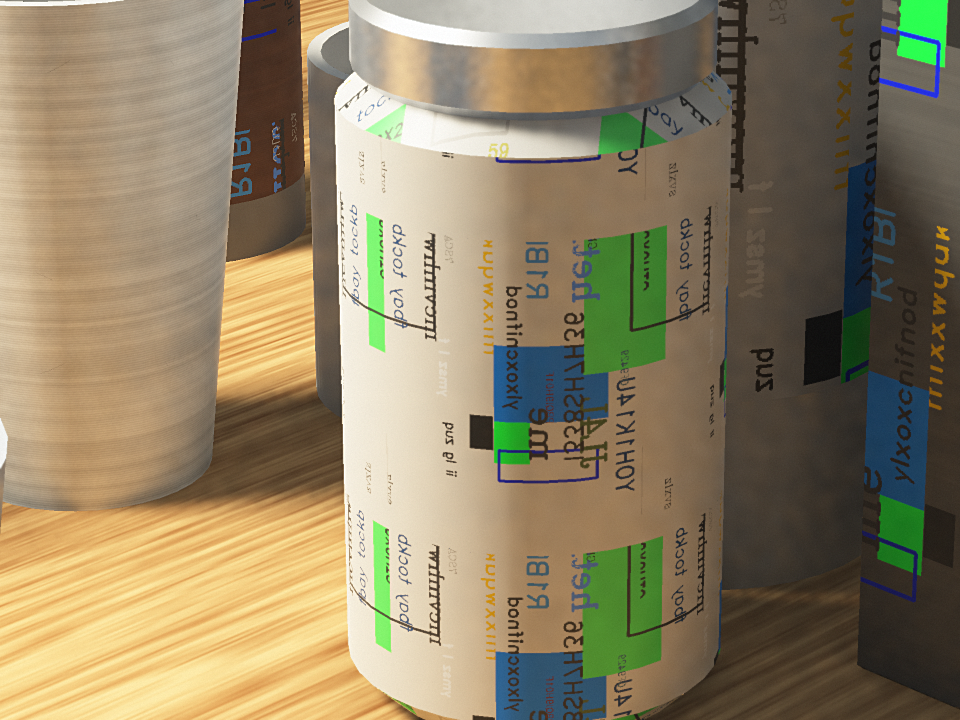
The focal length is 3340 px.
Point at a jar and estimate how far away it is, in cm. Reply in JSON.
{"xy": [533, 352], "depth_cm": 56.7}
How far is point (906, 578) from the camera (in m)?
0.611
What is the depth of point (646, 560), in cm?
58.8
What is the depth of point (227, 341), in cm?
78.5
